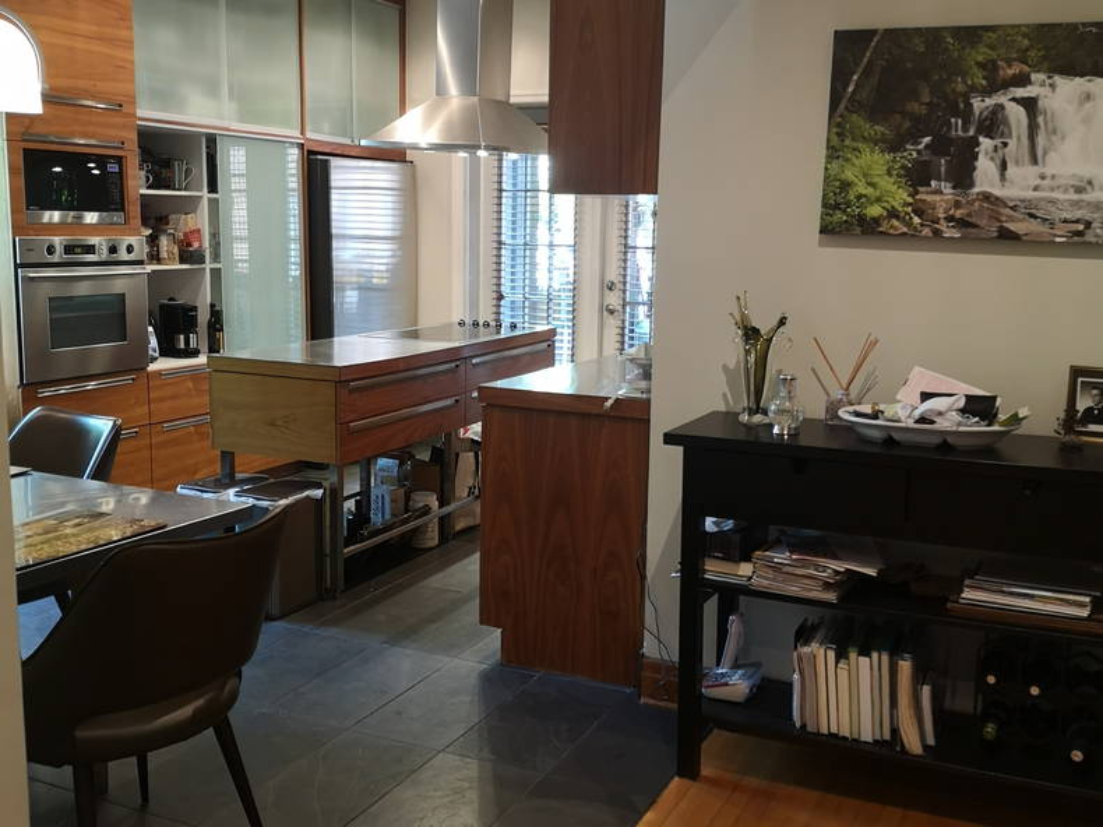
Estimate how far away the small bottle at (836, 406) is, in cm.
309.2
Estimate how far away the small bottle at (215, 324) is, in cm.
628.5
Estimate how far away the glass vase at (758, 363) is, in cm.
309.5
